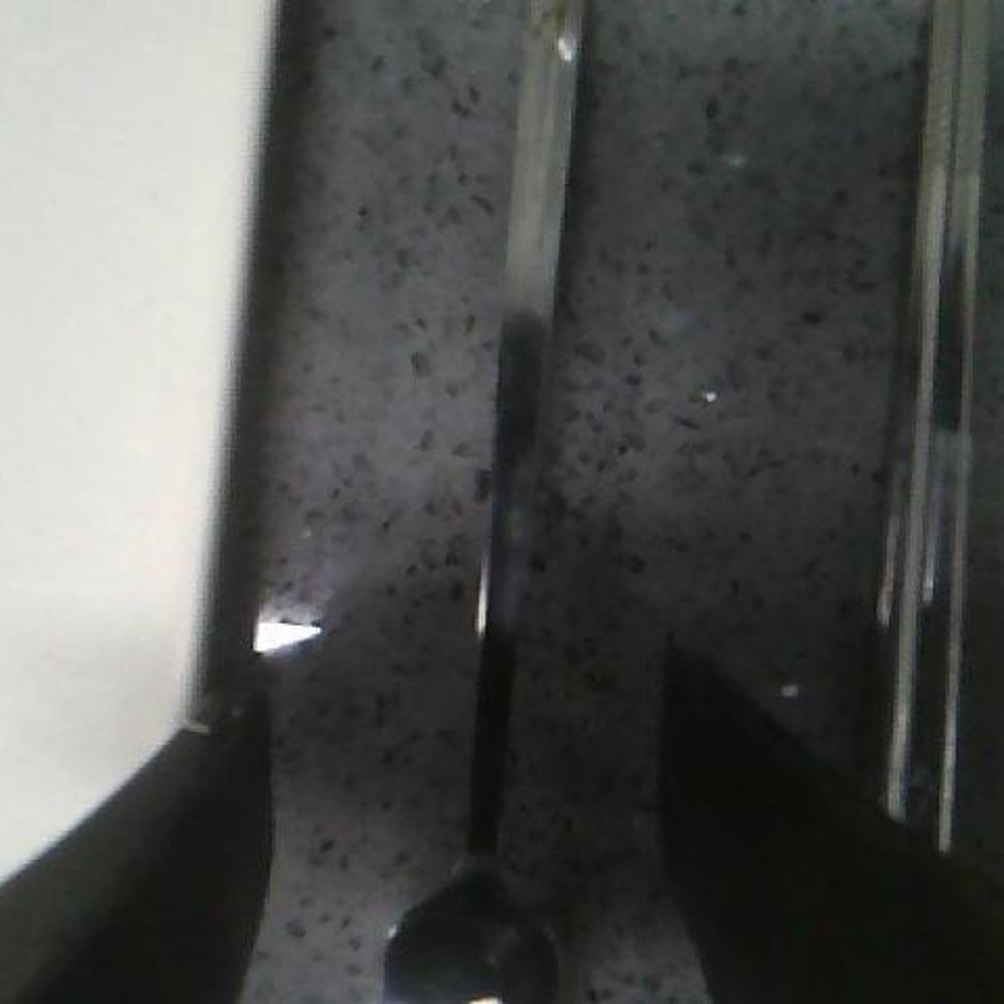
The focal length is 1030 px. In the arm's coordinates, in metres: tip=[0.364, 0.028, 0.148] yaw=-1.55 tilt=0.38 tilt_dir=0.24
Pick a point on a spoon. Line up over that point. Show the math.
Spoon: at (465, 946)
Spot straight below the gripper: (496, 699)
Offset right in the image ≈ -0.005 m
Offset up in the image ≈ -0.032 m
Image right, in the arm's axes = (cos(yaw), sin(yaw)) = (cos(-1.55), sin(-1.55)) = (0.021, -1.000)
Image up, in the arm's axes = (-sin(yaw), cos(yaw)) = (1.000, 0.021)
Move = offset right * image right + offset up * image up = -0.005 * (0.021, -1.000) + (-0.032) * (1.000, 0.021) = (-0.032, 0.004) m
Target = tip + move = (0.364, 0.028) + (-0.032, 0.004) = (0.332, 0.032) m
Distance to move = sqrt((-0.032)^2 + 0.004^2) = 0.032 m
Lined up to begin with (within 0.02 m)? 0.032 >= 0.02, so no
